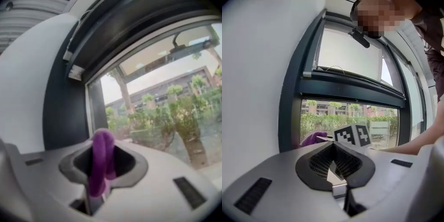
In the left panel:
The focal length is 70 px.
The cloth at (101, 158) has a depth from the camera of 74 millimeters.
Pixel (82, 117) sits 160 millimeters from the camera.
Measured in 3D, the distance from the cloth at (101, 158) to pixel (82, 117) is 116 millimeters.
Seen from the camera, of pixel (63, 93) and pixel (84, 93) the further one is pixel (84, 93).
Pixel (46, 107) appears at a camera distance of 96 millimeters.
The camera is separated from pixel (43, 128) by 86 millimeters.
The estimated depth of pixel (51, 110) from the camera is 105 millimeters.
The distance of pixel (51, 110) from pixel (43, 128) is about 40 millimeters.
